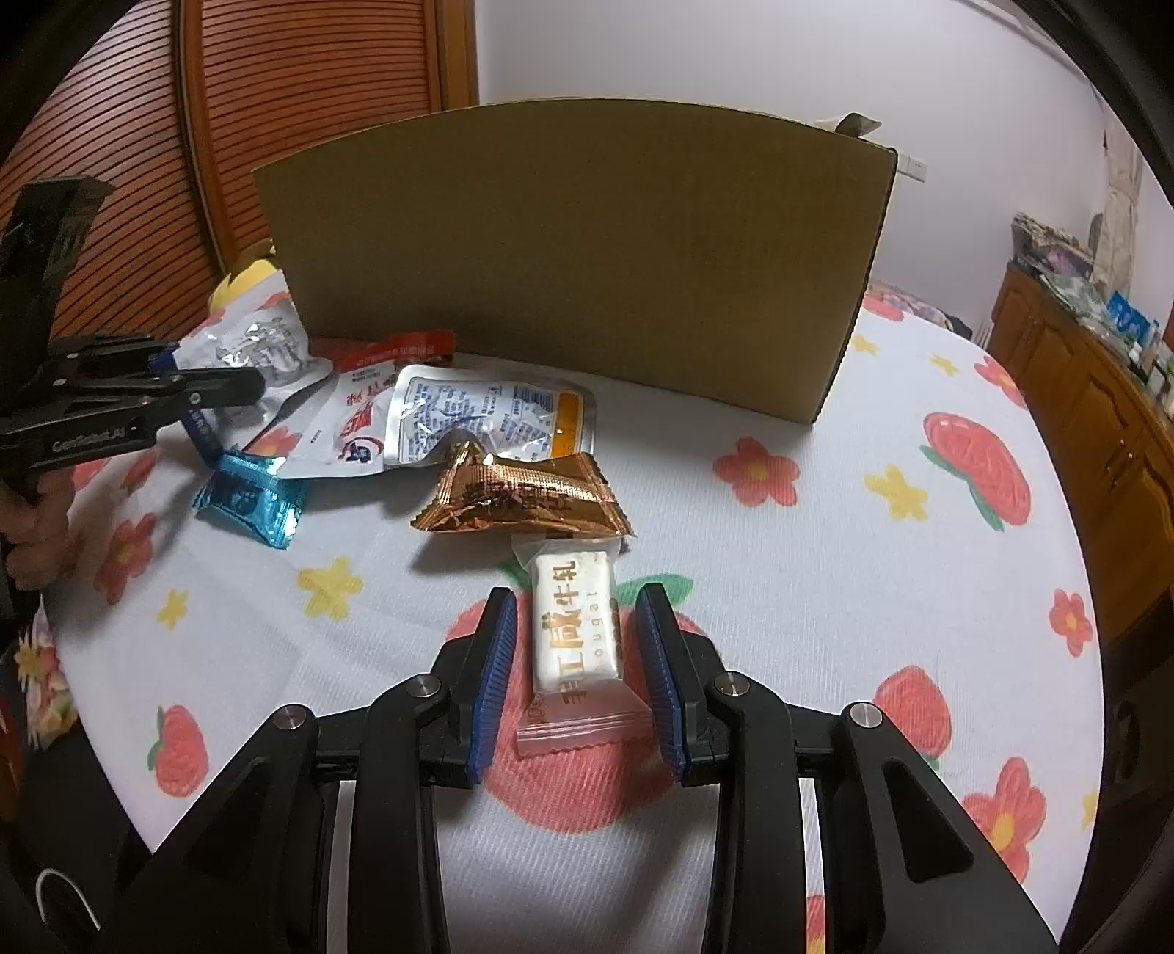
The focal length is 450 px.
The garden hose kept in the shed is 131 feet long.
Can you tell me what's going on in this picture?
A black gripper is poised around a wrapped piece of nougat on a patterned tablecloth, with other packaged snacks and a big cardboard box behind it and a second gripper at the left.
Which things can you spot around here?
I can see two black grippers, a hand, several wrapped snacks, a cardboard box, a patterned tablecloth, slatted doors and a wooden cabinet.
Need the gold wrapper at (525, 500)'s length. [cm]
5.4 cm.
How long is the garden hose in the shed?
The garden hose is 131 feet long.
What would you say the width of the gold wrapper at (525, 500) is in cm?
2.2 cm.
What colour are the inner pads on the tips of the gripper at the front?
Dark blue
